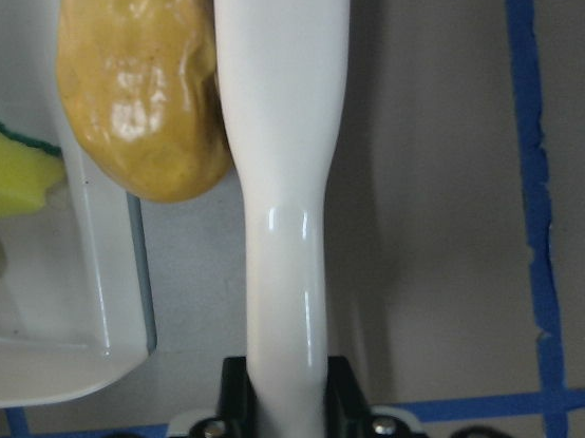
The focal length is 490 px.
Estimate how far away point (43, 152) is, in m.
0.20
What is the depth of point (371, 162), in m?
0.19
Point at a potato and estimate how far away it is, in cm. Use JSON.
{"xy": [135, 43], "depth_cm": 14.7}
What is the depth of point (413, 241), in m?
0.20
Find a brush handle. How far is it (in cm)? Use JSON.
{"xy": [281, 6], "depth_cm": 14.0}
